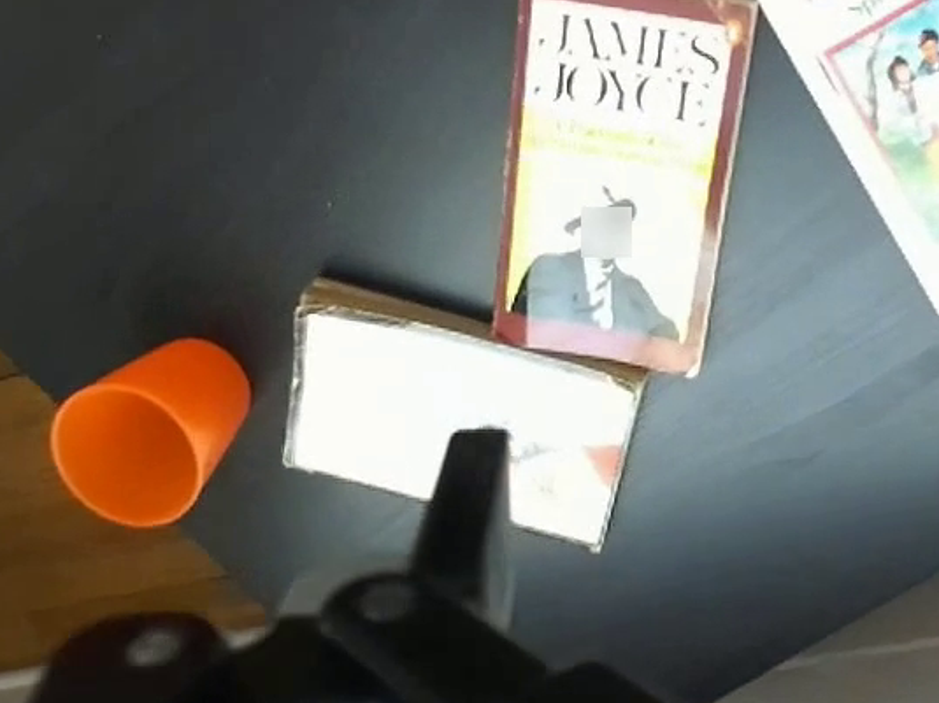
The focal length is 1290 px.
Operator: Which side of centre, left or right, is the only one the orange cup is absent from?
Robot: Right.
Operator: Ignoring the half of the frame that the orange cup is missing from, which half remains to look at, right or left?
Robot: Left.
